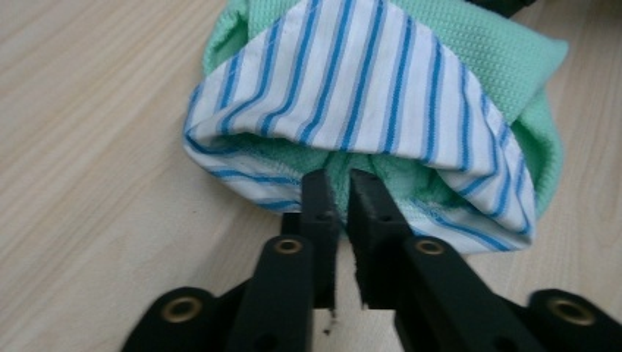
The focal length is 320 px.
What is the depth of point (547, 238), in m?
0.15
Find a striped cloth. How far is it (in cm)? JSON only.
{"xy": [344, 90], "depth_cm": 11.4}
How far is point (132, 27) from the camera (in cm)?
16.3
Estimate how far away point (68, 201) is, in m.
0.13
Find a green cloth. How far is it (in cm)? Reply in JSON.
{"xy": [512, 57], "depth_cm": 12.8}
